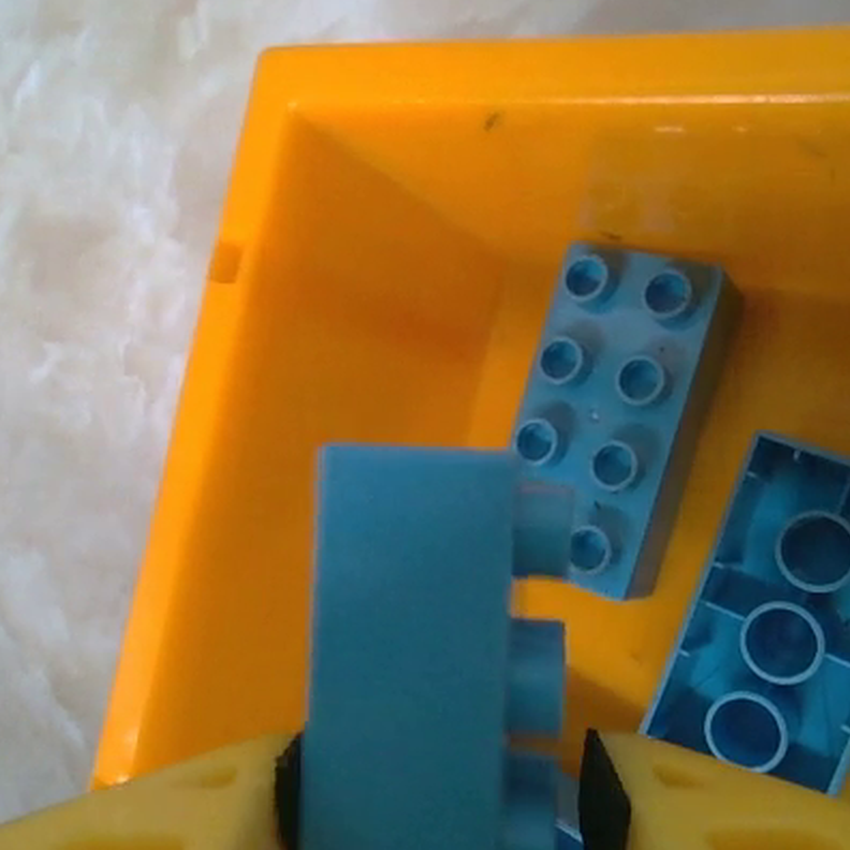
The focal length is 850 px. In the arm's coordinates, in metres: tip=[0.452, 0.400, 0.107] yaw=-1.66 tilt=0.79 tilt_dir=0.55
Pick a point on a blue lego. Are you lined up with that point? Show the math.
Blue lego: pixel (411, 683)
Spot straight below the gripper: (448, 774)
Offset right in the image ≈ 0.005 m, ignoring height (the point only appears left of the landing spot because of the viewpoint)
Offset up in the image ≈ 0.011 m
Image right, in the arm's axes = (cos(yaw), sin(yaw)) = (cos(-1.66), sin(-1.66)) = (-0.089, -0.996)
Image up, in the arm's axes = (-sin(yaw), cos(yaw)) = (0.996, -0.089)
Move = offset right × image right + offset up × image up = 0.005 × (-0.089, -0.996) + 0.011 × (0.996, -0.089) = (0.011, -0.006) m
Goal = tip + move = (0.452, 0.400) + (0.011, -0.006) = (0.463, 0.394) m
Distance to move = √(0.011² + (-0.006)²) = 0.013 m
Lined up (within 0.02 m)? 0.013 < 0.02, so yes
